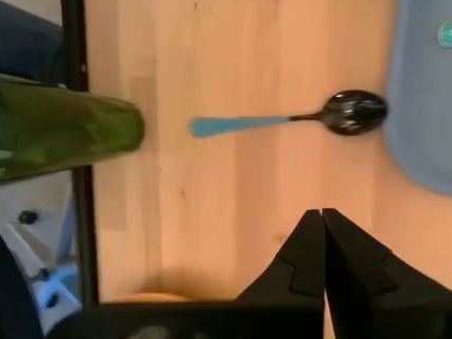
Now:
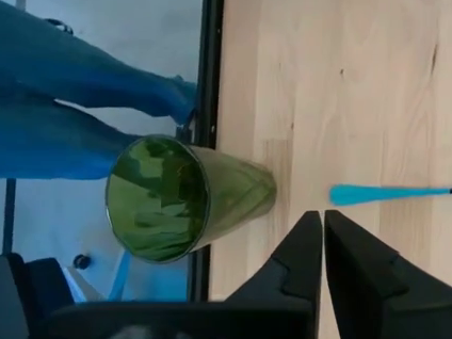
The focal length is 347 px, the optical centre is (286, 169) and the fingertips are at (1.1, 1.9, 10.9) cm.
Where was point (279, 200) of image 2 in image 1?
[148, 136]
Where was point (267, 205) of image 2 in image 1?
[136, 141]
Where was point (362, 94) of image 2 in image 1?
[215, 27]
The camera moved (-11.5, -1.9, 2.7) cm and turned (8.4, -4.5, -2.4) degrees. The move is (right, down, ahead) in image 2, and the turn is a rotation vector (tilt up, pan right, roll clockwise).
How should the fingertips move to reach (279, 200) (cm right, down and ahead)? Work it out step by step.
Same point in image 1: (148, 136)
Lens distortion: small
With the camera's turn undone = (148, 136) rotated by (-8.4, 4.5, 2.4) degrees = (180, 182)
Shift in x = 180 - 279 = -99 px
Pixels from centre = 180 - 286 = -106 px
Depth = (focal length · move right - pixels from centre · move ahead) / shift = (347 · (-11.5) - (-106) · 2.7) / (-99) = (-3990.5 - (-286.2)) / (-99) = -3704.3 / (-99) = 37.4 cm
Right of the camera = (x - centre x) · depth / focal length = (279 - 286) · 37.4 / 347 = -0.8 cm
Down from the camera = (y - centre y) · depth / focal length = (200 - 169) · 37.4 / 347 = 3.3 cm
From the fingertips = (right, down, depth) - fingertips = (-0.8, 3.3, 37.4) - (1.1, 1.9, 10.9) = (-1.9, 1.4, 26.5) cm
Is that point where the fingertips would close? no
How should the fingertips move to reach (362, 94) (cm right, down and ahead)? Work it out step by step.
Same point in image 1: (215, 27)
Lens distortion: small
With the camera's turn undone = (215, 27) rotated by (-8.4, 4.5, 2.4) degrees = (250, 83)
Shift in x = 250 - 362 = -112 px
Pixels from centre = 250 - 286 = -36 px
Depth = (focal length · move right - pixels from centre · move ahead) / shift = (347 · (-11.5) - (-36) · 2.7) / (-112) = (-3990.5 - (-97.2)) / (-112) = -3893.3 / (-112) = 34.8 cm
Right of the camera = (x - centre x) · depth / focal length = (362 - 286) · 34.8 / 347 = 7.6 cm
Down from the camera = (y - centre y) · depth / focal length = (94 - 169) · 34.8 / 347 = -7.5 cm
From the fingertips = (right, down, depth) - fingertips = (7.6, -7.5, 34.8) - (1.1, 1.9, 10.9) = (6.5, -9.4, 23.9) cm
Is that point where the fingertips would close? no
